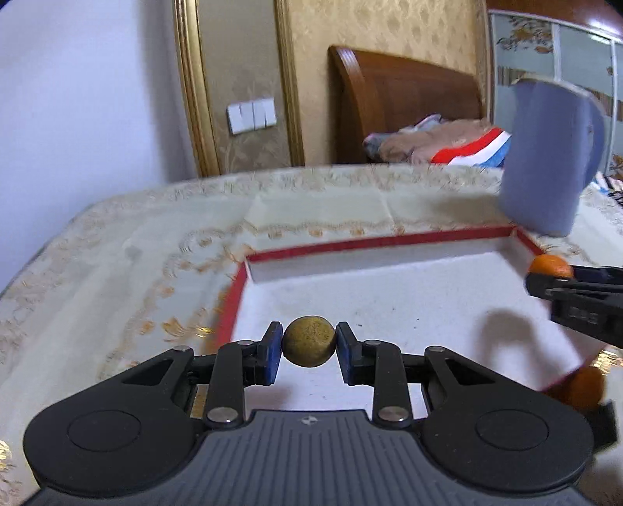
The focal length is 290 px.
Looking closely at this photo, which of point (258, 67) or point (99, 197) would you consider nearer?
point (99, 197)

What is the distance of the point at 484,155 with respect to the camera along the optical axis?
112.7 cm

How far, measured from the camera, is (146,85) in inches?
26.10

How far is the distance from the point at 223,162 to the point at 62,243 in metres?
0.561

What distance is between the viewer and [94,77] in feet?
1.771

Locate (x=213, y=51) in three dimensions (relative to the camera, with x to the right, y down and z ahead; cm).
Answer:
(-28.2, -62.3, 67.9)

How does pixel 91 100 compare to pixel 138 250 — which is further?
pixel 91 100

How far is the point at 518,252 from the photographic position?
283 millimetres

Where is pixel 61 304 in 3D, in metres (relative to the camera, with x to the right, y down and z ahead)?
(-0.327, 0.060, 0.281)

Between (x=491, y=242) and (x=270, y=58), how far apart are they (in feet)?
2.953

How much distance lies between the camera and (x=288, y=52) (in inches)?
32.44

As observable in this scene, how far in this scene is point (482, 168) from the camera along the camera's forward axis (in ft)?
1.863

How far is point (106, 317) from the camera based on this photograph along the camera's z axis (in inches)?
10.37

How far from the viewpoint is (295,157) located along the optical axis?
3.427ft

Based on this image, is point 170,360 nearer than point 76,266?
Yes

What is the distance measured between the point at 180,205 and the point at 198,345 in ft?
1.157

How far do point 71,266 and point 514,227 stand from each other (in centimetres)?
63.9

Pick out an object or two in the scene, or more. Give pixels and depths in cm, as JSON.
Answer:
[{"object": "red-rimmed white tray", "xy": [374, 242], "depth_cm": 28.7}, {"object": "small round brownish-green fruit", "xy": [310, 341], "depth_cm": 13.5}, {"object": "mandarin", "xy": [549, 265], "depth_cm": 17.4}]
